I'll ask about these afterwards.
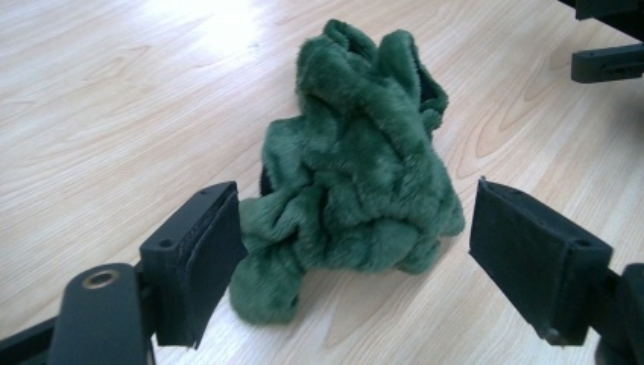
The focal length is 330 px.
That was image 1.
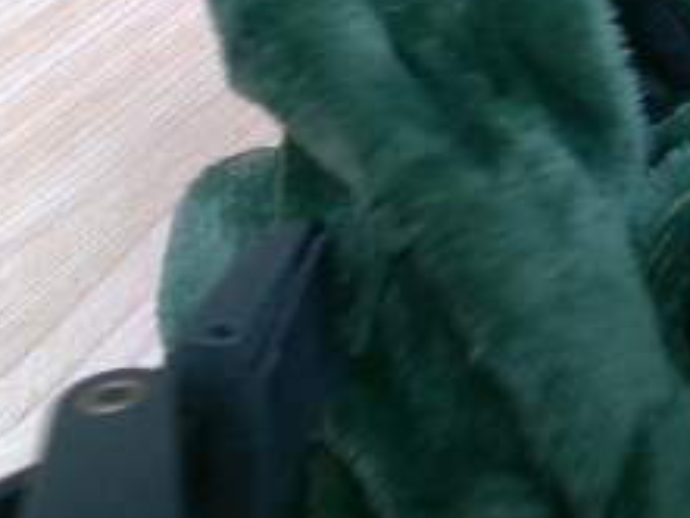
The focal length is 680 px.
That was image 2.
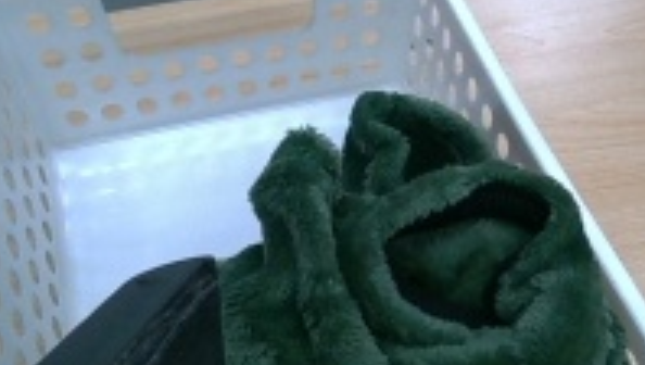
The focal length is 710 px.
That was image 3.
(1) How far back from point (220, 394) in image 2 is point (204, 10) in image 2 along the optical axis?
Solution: 13.1 cm
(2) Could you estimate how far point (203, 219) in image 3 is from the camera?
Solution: 29.2 cm
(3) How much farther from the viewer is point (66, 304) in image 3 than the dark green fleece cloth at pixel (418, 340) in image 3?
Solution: 10.5 cm
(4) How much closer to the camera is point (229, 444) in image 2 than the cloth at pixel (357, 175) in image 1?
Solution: 7.0 cm
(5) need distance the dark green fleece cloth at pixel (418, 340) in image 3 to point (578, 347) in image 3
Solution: 3.6 cm
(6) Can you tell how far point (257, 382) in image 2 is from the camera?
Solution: 7.1 cm
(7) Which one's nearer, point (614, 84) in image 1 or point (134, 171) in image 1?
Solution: Point (134, 171) in image 1
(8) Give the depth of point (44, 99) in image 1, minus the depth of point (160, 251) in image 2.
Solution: 7.4 cm
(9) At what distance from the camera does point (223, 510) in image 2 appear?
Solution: 7.4 cm
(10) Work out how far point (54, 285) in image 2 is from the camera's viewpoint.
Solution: 18.1 cm
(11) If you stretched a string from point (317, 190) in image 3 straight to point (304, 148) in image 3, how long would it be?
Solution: 1.5 cm
